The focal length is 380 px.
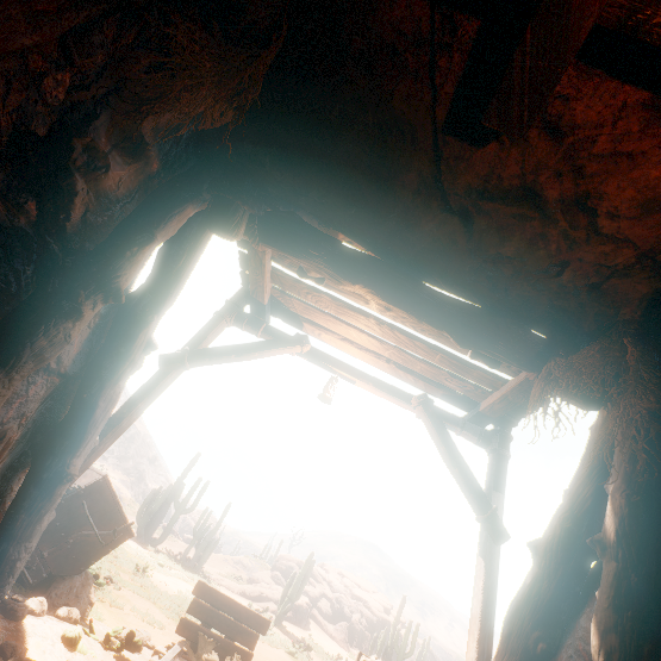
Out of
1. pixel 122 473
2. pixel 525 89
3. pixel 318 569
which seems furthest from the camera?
pixel 122 473

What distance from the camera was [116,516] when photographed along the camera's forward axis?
5.15 meters

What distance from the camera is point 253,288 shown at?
565 centimetres

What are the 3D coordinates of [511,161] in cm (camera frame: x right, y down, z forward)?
(128, -119, 272)

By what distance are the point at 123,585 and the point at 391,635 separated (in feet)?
47.1

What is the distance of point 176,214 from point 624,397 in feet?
12.8

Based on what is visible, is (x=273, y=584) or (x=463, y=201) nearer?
(x=463, y=201)

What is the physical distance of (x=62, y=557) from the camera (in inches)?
184

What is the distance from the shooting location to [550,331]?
3.64 m

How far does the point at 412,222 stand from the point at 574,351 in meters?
1.85

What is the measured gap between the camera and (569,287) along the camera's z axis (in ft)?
10.5

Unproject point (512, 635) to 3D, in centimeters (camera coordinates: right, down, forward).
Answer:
(167, 279, 336)

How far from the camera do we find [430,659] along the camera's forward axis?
1524 inches

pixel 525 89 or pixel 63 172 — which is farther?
pixel 63 172

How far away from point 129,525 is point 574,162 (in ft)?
21.0

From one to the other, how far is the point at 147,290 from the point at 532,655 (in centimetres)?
495

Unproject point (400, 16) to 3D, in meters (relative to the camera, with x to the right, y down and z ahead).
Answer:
(0.44, -1.95, 2.45)

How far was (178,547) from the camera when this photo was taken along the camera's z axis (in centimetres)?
2906

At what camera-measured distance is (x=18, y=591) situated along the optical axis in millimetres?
4201

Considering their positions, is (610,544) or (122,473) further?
(122,473)

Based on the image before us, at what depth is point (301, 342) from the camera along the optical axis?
5.85 meters

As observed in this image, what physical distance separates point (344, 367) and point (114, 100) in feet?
14.2

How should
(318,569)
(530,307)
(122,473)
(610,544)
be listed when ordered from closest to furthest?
(610,544), (530,307), (318,569), (122,473)
